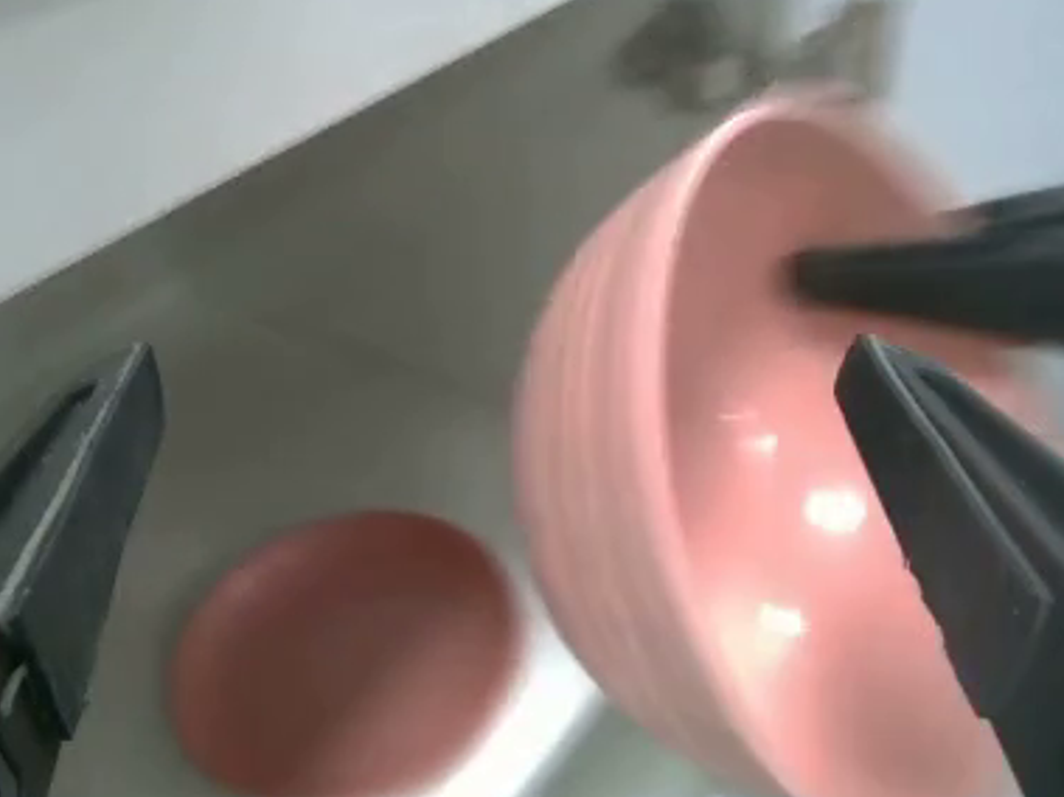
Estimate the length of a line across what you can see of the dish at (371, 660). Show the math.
Physical size ≈ 17.1 cm
Edge pixels: (172, 660), (517, 660)
Size in the image = 517 - 172 = 345 px
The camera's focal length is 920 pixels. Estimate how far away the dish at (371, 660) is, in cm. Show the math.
Distance = focal length * physical size / size in the image = 920 * 17.1 / 345 = 45.6 cm
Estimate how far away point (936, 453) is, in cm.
10.2
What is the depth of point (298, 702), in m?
0.423
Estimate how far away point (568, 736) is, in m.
0.429
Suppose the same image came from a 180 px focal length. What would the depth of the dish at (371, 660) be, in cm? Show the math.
Distance = focal length * physical size / size in the image = 180 * 17.1 / 345 = 8.9 cm
